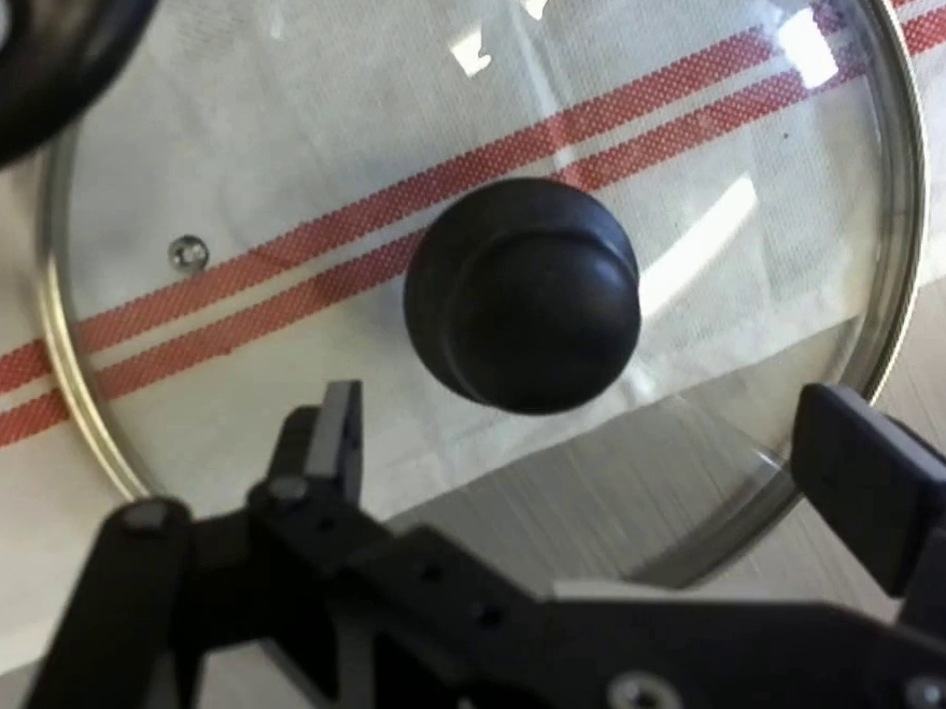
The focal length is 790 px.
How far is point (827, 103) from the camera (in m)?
0.224
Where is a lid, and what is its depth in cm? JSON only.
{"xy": [369, 72], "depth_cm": 20.8}
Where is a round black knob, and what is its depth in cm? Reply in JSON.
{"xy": [523, 274], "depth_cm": 17.1}
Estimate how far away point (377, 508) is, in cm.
24.5
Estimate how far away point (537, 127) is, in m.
0.217
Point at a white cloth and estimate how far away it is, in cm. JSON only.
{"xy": [308, 88], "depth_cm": 20.7}
